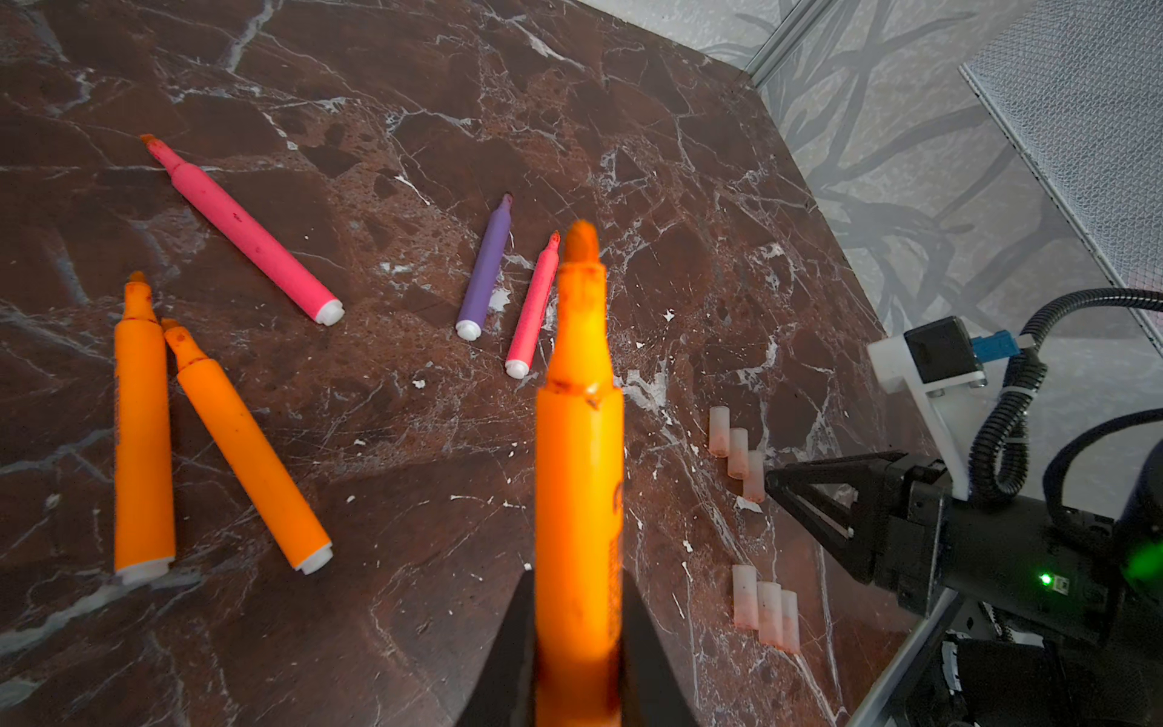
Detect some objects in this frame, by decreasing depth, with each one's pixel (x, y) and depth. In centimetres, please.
translucent plastic marker cap: [738, 462]; 32.0 cm
translucent plastic marker cap: [718, 441]; 31.9 cm
translucent plastic marker cap: [770, 597]; 28.6 cm
translucent plastic marker cap: [744, 577]; 28.1 cm
translucent plastic marker cap: [790, 634]; 27.9 cm
pink marker: [518, 362]; 25.4 cm
purple marker: [473, 312]; 25.0 cm
translucent plastic marker cap: [332, 311]; 21.4 cm
pink marker: [221, 209]; 20.4 cm

